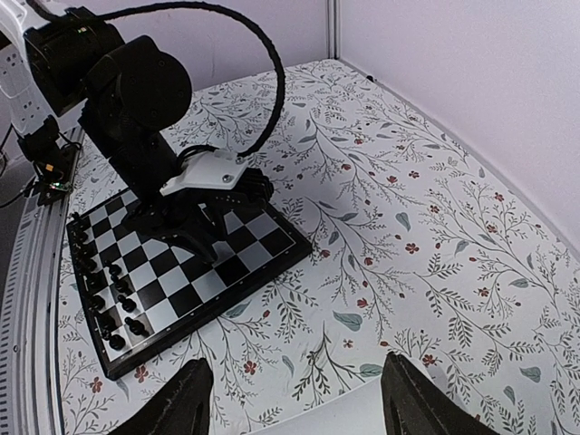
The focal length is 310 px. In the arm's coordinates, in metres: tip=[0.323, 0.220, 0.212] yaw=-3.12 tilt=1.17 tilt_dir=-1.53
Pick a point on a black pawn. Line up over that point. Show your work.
Black pawn: pixel (128, 304)
Where the gripper would land: (305, 418)
Offset right in the picture: about -0.198 m
Offset up in the picture: about 0.111 m
Picture right, in the arm's axes = (cos(yaw), sin(yaw)) = (cos(-3.12), sin(-3.12)) = (-1.000, -0.022)
Picture up, in the arm's axes = (-sin(yaw), cos(yaw)) = (0.022, -1.000)
Move = offset right * picture right + offset up * picture up = -0.198 * (-1.000, -0.022) + 0.111 * (0.022, -1.000) = (0.200, -0.107) m
New position = tip + move = (0.323, 0.220) + (0.200, -0.107) = (0.523, 0.113) m
Length of the move = sqrt(0.200^2 + (-0.107)^2) = 0.227 m
Lined up to begin with (within 0.02 m)? 0.227 >= 0.02, so no
